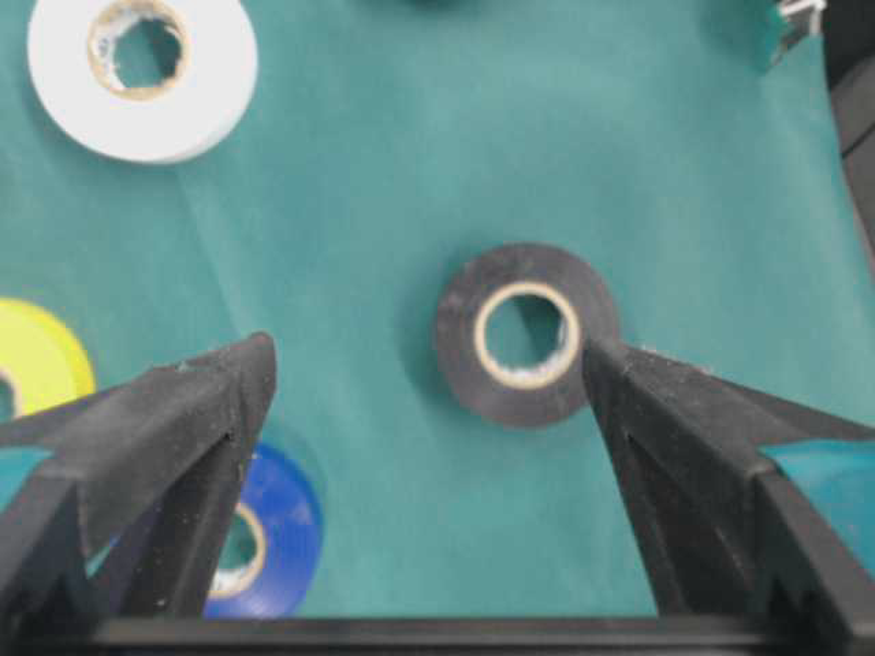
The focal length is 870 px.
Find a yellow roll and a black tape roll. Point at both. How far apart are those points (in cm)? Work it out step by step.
Yellow roll: pixel (47, 372), depth ≈ 31.1 cm
Black tape roll: pixel (542, 395), depth ≈ 30.7 cm
Difference across the image ≈ 17.7 cm
Depth difference = 31.1 - 30.7 = 0.4 cm
Straight-line distance = √(difference across the image² + depth difference²) = √(17.7² + 0.4²) = 17.7 cm
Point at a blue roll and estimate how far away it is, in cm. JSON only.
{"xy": [265, 588], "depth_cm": 31.3}
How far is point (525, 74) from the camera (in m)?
0.324
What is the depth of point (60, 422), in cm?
11.1
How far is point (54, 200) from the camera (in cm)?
32.5
